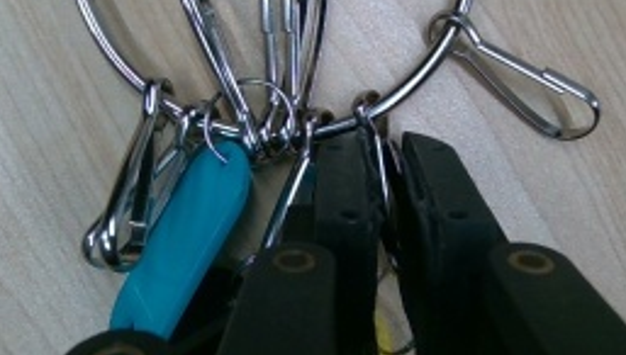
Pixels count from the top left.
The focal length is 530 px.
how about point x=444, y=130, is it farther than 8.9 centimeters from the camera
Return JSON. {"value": true}
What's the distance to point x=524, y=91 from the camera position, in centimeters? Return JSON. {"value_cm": 11.0}
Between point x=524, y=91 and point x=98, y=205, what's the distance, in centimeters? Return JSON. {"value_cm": 9.3}
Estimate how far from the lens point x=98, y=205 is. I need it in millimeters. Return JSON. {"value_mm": 113}
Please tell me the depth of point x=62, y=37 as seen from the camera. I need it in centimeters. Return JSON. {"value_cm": 11.0}
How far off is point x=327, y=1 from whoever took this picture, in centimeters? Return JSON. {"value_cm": 10.9}
